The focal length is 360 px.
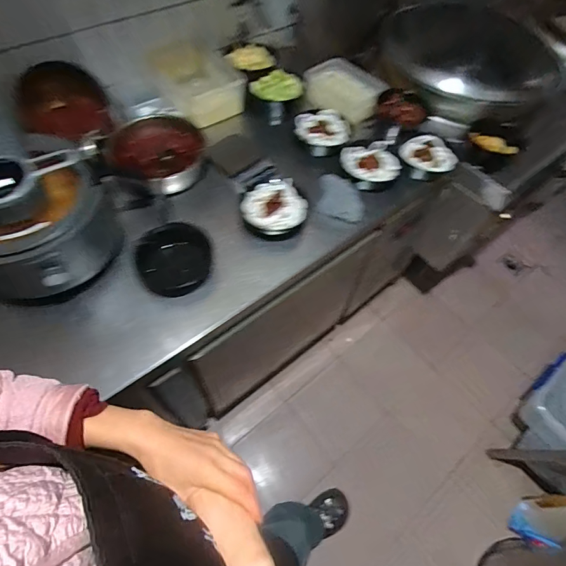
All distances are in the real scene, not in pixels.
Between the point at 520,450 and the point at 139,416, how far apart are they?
144.8cm

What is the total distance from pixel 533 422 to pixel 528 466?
0.527ft

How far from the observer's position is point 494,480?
4.628 ft

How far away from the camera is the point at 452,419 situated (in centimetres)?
151.4

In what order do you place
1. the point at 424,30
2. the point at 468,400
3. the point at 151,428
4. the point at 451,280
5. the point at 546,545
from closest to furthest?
the point at 151,428, the point at 424,30, the point at 546,545, the point at 468,400, the point at 451,280

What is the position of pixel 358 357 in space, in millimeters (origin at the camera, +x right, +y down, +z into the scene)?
(334, 329, 1580)

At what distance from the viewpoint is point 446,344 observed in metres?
1.629

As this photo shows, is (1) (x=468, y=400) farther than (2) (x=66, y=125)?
Yes

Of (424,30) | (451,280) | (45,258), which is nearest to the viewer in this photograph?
(45,258)

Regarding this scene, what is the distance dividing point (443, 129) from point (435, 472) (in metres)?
1.271

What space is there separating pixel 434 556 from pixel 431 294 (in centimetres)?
108.8

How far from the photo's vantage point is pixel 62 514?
8.19 inches

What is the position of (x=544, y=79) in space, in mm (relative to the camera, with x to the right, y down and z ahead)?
(847, -660, 1162)

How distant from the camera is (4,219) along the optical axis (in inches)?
27.04

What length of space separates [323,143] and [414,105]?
31.0 centimetres

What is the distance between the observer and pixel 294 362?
1584 mm

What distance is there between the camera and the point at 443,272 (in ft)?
6.285

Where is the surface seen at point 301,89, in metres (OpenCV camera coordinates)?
(0.053, -0.566, 1.047)

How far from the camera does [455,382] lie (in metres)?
1.583

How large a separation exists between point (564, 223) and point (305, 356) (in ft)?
6.154

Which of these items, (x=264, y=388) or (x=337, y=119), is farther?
(x=264, y=388)

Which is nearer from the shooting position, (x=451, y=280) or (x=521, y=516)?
(x=521, y=516)

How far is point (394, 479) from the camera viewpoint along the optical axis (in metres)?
1.400
